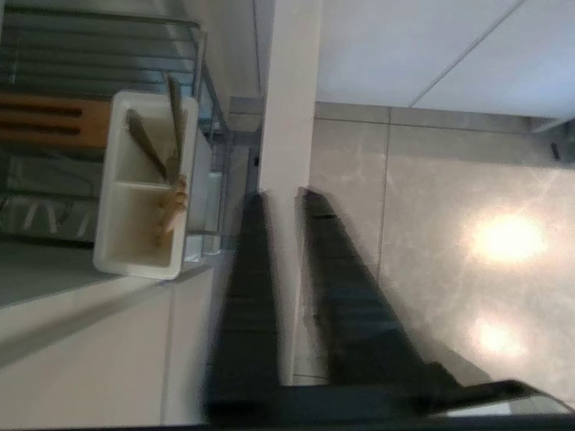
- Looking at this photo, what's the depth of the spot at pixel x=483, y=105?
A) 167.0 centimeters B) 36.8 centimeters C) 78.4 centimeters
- C) 78.4 centimeters
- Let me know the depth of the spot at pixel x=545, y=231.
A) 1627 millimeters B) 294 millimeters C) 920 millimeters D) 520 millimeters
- C) 920 millimeters
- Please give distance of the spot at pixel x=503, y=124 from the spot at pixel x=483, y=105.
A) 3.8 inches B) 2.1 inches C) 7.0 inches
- C) 7.0 inches
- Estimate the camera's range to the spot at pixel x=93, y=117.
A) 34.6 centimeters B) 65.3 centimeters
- A) 34.6 centimeters
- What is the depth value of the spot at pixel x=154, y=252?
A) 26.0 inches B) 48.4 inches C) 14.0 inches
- C) 14.0 inches
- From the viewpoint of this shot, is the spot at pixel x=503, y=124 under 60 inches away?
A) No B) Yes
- B) Yes
